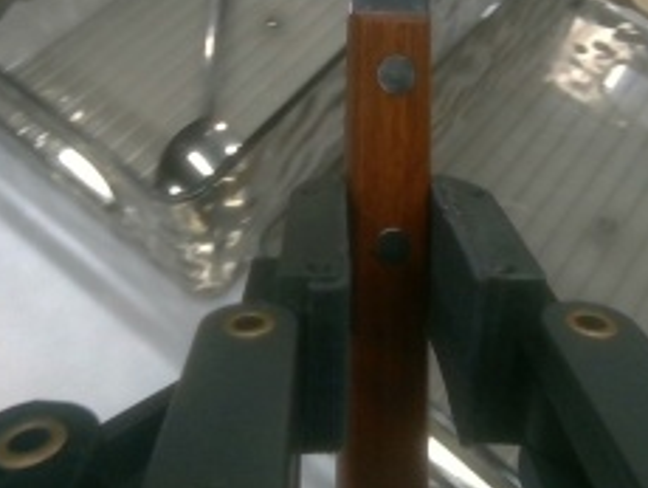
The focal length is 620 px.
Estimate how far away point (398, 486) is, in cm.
8.7
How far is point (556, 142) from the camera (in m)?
0.276
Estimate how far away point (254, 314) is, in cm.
6.5
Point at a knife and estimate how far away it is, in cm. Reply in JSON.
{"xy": [387, 88], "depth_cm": 8.6}
